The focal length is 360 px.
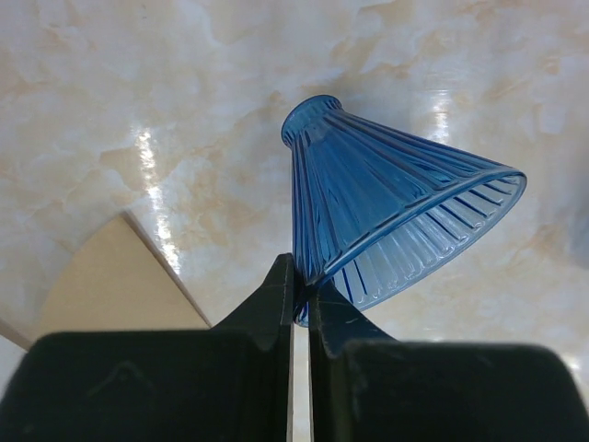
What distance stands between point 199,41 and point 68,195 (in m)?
0.109

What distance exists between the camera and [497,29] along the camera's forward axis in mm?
171

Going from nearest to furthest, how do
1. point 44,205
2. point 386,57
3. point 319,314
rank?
point 319,314 < point 386,57 < point 44,205

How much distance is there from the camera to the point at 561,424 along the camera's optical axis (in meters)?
0.029

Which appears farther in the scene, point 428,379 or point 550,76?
point 550,76

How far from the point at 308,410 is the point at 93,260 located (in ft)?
0.554

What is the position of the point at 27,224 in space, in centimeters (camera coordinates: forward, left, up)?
(19.9, 15.3, -0.1)

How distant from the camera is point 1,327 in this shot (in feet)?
0.722

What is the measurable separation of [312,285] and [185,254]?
12.0 centimetres

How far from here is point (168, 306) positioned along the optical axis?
216 mm

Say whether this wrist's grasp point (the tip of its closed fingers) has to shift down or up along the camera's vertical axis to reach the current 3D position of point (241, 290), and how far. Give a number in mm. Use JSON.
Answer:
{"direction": "down", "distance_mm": 22}

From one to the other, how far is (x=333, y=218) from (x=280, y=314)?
0.125 ft

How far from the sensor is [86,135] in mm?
185

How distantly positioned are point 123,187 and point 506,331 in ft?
0.804

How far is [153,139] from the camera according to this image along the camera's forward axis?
18.6 cm

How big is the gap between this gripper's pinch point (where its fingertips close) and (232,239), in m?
0.068

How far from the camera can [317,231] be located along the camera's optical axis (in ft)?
0.379

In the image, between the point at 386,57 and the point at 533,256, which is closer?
the point at 386,57

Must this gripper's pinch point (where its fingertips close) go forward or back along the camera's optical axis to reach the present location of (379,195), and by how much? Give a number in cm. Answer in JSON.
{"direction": "back", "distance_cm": 3.9}

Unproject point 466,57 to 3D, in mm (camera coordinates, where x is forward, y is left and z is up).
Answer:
(175, -82, 81)

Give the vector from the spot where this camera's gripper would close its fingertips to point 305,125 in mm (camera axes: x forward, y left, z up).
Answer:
(10, -2, 62)

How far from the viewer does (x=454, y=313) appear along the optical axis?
0.725 feet

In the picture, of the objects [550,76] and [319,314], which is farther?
[550,76]

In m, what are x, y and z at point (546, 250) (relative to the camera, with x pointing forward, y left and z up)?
(0.208, -0.145, -0.017)

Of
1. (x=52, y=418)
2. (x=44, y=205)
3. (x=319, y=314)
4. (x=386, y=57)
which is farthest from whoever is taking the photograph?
(x=44, y=205)

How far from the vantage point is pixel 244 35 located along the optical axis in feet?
0.560

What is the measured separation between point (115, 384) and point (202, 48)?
17.4 cm
